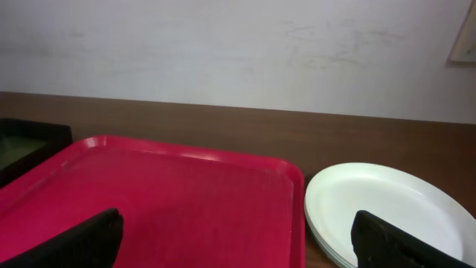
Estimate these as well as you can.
> Work out how far left or right the red tray @ [171, 193] is from the claw. Report lengths in cm.
9.4 cm left
> How far in front of the tool tip does the red tray @ [171, 193] sit along the tool axis, ignoring sideways offset, in cm?
20.8 cm
